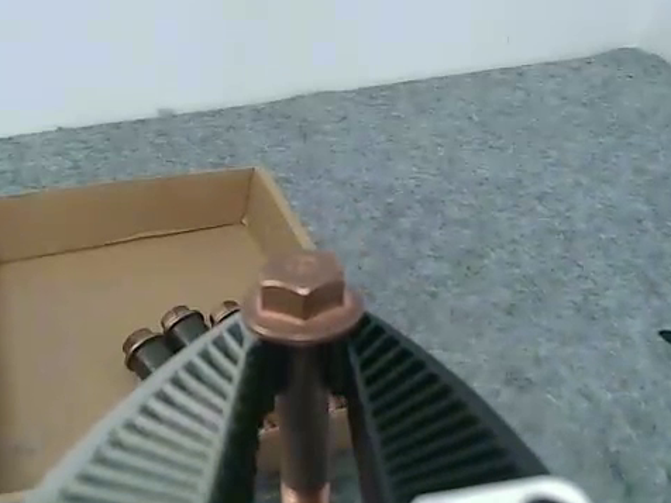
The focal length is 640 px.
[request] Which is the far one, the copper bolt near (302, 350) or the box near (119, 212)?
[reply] The box is more distant.
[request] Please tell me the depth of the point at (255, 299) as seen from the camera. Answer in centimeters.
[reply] 11.2cm from the camera.
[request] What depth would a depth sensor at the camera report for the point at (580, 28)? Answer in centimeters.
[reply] Roughly 60.5cm from the viewpoint.
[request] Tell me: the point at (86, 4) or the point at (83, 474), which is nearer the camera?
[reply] The point at (83, 474), by the look of it.
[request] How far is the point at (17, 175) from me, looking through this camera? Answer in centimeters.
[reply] Estimated at 36.5cm.
